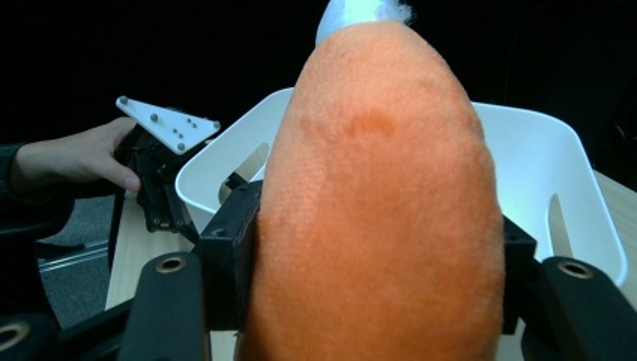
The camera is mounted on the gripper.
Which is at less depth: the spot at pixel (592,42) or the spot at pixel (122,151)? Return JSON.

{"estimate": "spot at pixel (122,151)"}

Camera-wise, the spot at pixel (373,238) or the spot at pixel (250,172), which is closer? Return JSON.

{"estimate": "spot at pixel (373,238)"}

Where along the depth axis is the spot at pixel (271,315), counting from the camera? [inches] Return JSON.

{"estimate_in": 2.8}

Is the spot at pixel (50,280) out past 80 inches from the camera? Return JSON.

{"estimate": false}

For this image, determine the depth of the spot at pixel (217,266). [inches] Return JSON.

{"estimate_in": 2.8}

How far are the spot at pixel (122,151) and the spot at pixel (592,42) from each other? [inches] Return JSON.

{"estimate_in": 55.2}

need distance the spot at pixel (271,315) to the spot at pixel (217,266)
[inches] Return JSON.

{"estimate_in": 0.6}

